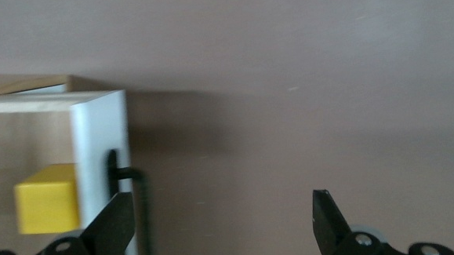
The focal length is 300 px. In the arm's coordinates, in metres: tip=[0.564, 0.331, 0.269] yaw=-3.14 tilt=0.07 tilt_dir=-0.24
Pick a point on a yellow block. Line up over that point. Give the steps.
Yellow block: pixel (47, 195)
Going straight down, the gripper lands at: (246, 108)
Error right in the image ≈ -0.180 m
Error up in the image ≈ -0.054 m
Image right, in the arm's axes = (cos(yaw), sin(yaw)) = (cos(-3.14), sin(-3.14)) = (-1.000, -0.002)
Image up, in the arm's axes = (-sin(yaw), cos(yaw)) = (0.002, -1.000)
Move = error right × image right + error up × image up = -0.180 × (-1.000, -0.002) + (-0.054) × (0.002, -1.000) = (0.180, 0.054) m
Goal = tip + move = (0.564, 0.331) + (0.180, 0.054) = (0.744, 0.385) m
Length of the move = √(0.180² + 0.054²) = 0.188 m
Lined up already (within 0.02 m)? 0.188 ≥ 0.02, so no
